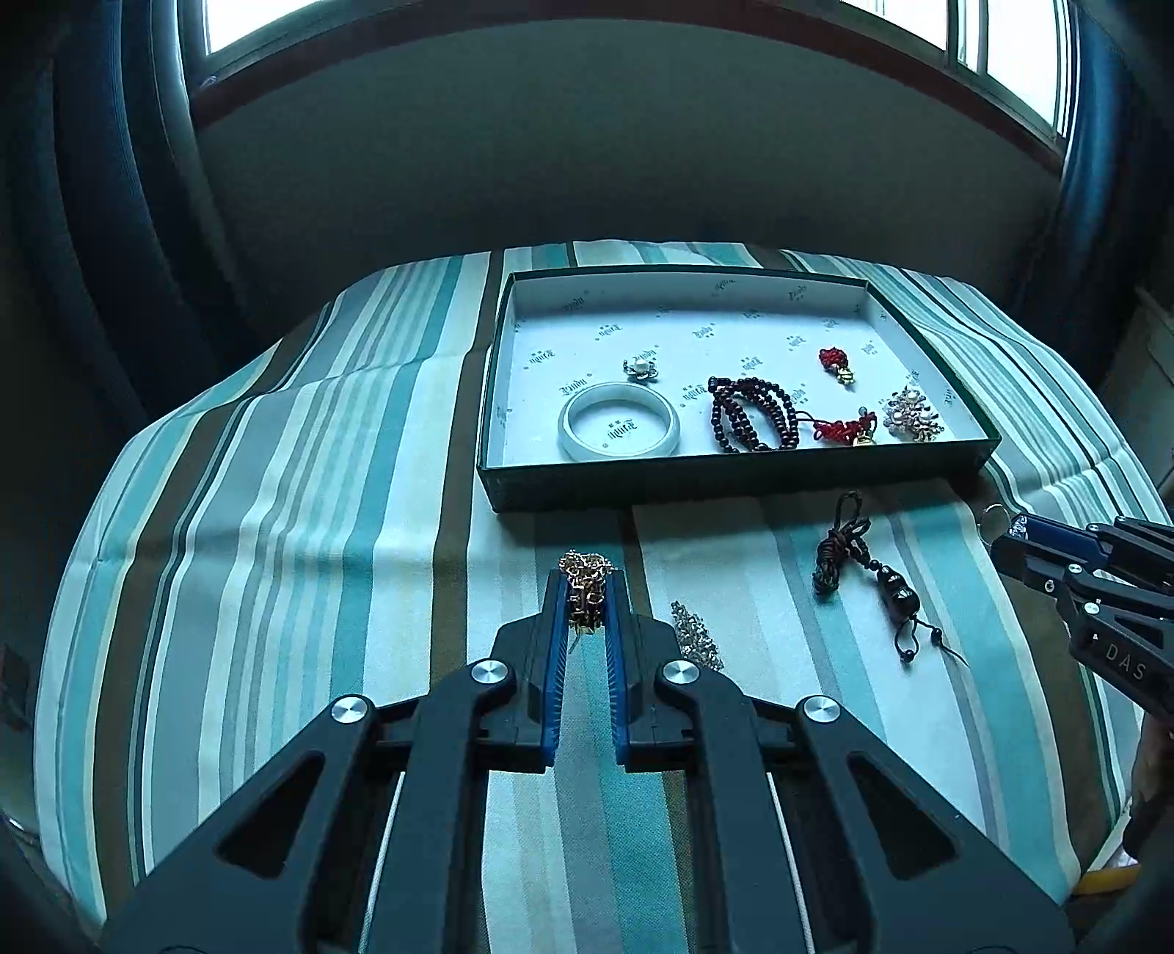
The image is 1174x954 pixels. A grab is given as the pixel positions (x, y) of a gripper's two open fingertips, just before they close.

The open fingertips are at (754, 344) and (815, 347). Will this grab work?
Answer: No

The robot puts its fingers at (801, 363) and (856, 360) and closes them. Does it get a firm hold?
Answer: Yes

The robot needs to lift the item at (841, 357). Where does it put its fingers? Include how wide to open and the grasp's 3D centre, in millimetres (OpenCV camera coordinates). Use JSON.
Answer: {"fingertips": [[795, 351], [872, 381]], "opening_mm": 66, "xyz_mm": [189, -84, 299]}

